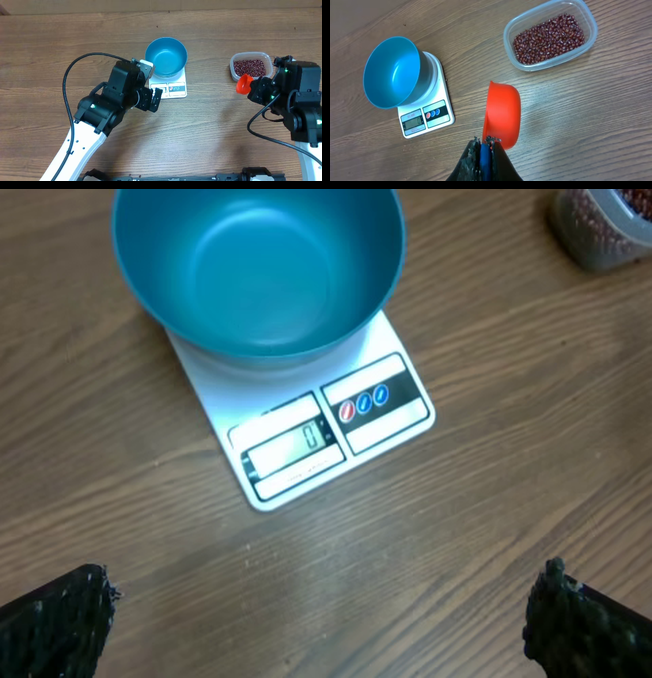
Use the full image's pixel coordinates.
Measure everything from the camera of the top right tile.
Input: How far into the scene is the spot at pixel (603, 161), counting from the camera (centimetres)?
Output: The depth is 29.9cm.
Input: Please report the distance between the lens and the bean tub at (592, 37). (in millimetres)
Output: It's roughly 276mm from the lens.
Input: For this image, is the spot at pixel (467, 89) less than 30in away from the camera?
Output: Yes.
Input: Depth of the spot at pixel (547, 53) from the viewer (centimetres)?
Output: Roughly 31.6cm from the viewpoint.
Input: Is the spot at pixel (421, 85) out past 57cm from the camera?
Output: No.
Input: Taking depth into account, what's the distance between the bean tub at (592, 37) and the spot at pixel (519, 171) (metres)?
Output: 0.290m
